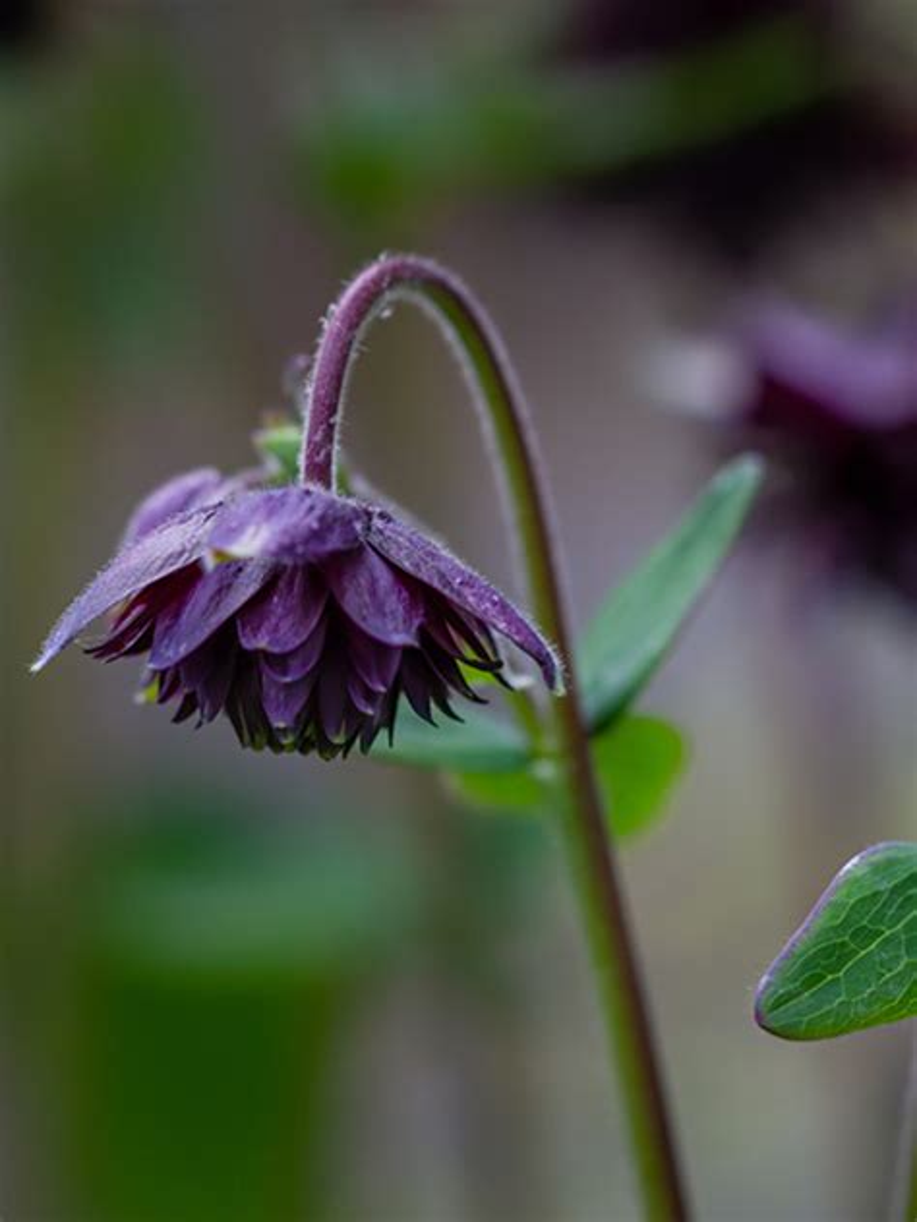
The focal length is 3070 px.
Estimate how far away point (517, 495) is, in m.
0.24
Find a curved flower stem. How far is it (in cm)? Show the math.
Pixel: (550, 619)
Endpoints: (395, 256), (681, 1215)
Span in pixels = sqrt((681 - 395)^2 + (1215 - 256)^2) = 1001 px
Real span: about 7.8 cm
Distance = focal length * real span / span in pixels = 3070 * 7.8 / 1001 = 23.9 cm
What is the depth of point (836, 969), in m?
0.21
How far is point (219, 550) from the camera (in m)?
0.22
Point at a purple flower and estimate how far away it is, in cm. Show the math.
Pixel: (293, 613)
Endpoints: (88, 586), (552, 652)
Span in pixels = sqrt((552 - 88)^2 + (652 - 586)^2) = 469 px
Real span: about 3.4 cm
Distance = focal length * real span / span in pixels = 3070 * 3.4 / 469 = 22.3 cm
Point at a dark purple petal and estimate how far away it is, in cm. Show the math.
Pixel: (463, 588)
Endpoints: (372, 519), (562, 677)
Span in pixels = sqrt((562 - 372)^2 + (677 - 519)^2) = 247 px
Real span: about 1.8 cm
Distance = focal length * real span / span in pixels = 3070 * 1.8 / 247 = 22.4 cm
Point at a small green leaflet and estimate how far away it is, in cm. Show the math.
Pixel: (660, 596)
Endpoints: (587, 716), (753, 459)
Span in pixels = sqrt((753 - 587)^2 + (716 - 459)^2) = 306 px
Real span: about 2.7 cm
Distance = focal length * real span / span in pixels = 3070 * 2.7 / 306 = 27.1 cm
